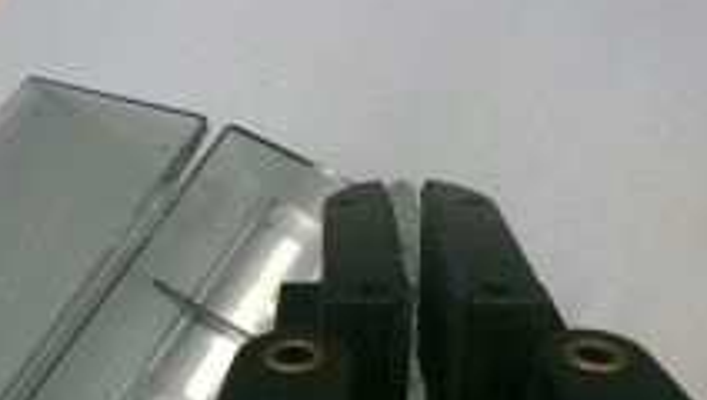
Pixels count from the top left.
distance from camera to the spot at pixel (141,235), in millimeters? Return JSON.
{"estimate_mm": 256}
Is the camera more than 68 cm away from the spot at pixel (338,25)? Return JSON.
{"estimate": false}
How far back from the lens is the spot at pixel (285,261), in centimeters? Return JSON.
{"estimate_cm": 29.1}
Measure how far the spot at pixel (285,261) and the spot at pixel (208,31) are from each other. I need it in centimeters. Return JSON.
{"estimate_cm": 13.1}
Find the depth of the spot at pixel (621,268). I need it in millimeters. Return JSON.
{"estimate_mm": 277}
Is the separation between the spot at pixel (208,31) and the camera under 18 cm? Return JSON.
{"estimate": false}
